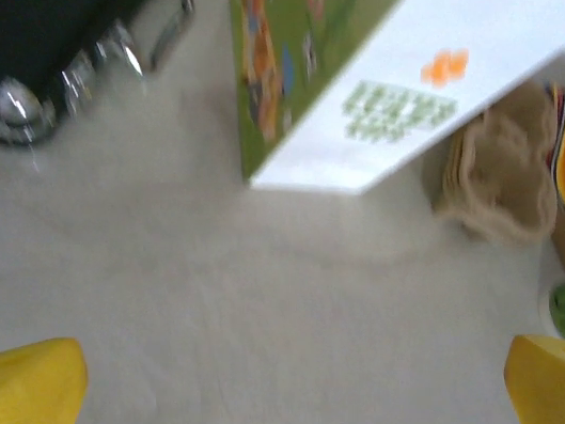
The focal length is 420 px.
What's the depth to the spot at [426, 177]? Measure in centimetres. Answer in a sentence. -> The scene depth at the spot at [426, 177] is 41.9 cm.
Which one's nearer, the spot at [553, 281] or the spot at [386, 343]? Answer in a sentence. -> Of the spot at [553, 281] and the spot at [386, 343], the camera is closer to the spot at [386, 343].
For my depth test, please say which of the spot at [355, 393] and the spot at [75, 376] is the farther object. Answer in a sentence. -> As for the spot at [355, 393] and the spot at [75, 376], the farther away is the spot at [355, 393].
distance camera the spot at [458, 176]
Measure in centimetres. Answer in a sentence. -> In this image, the depth of the spot at [458, 176] is roughly 35.1 cm.
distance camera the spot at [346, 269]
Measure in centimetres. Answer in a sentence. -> The spot at [346, 269] sits 34.4 cm from the camera.
